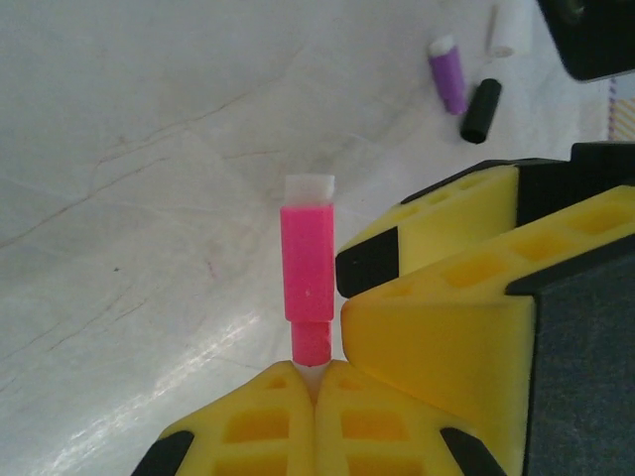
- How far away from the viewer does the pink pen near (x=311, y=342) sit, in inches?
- 3.3 inches
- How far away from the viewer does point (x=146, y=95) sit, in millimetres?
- 117 millimetres
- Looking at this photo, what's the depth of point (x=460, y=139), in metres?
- 0.238 metres
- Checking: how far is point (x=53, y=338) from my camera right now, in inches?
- 4.3 inches
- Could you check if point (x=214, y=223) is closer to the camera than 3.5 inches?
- no
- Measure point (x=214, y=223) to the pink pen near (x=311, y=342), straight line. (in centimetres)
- 7.0 centimetres
